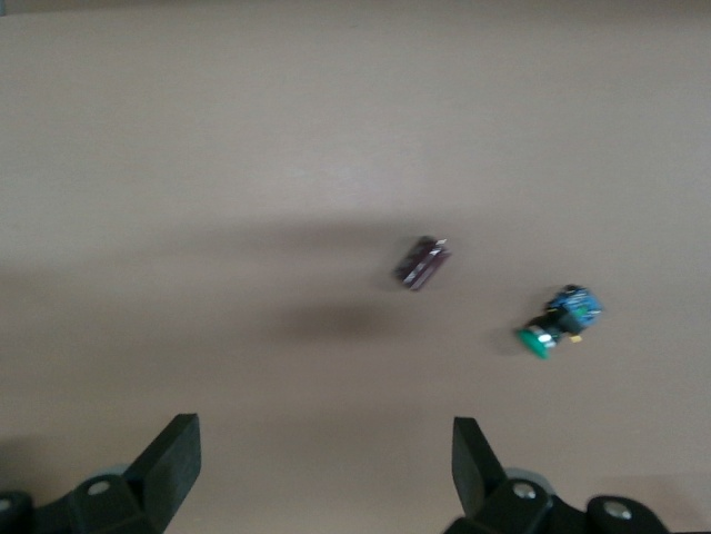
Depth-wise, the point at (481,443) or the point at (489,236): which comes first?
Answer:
the point at (481,443)
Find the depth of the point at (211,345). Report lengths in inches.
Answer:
17.7 inches
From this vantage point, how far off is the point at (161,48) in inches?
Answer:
15.8 inches
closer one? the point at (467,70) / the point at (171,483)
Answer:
the point at (171,483)
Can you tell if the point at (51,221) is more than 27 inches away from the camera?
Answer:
no
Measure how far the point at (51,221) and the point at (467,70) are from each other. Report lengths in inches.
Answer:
17.1 inches
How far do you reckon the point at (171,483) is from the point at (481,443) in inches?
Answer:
3.7 inches
